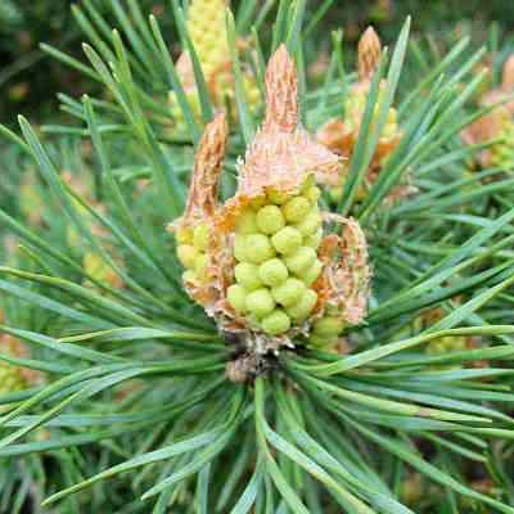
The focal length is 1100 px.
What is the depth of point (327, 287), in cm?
15.7
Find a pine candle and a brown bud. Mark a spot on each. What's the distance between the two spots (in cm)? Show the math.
Pine candle: pixel (273, 234), depth ≈ 14.7 cm
Brown bud: pixel (207, 170), depth ≈ 15.0 cm
Gap across the image ≈ 1.2 cm
Depth gap = 15.0 - 14.7 = 0.3 cm
Straight-line distance = √(gap across the image² + depth gap²) = √(1.2² + 0.3²) = 1.2 cm
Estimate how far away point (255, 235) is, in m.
0.147
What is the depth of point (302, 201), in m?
0.145
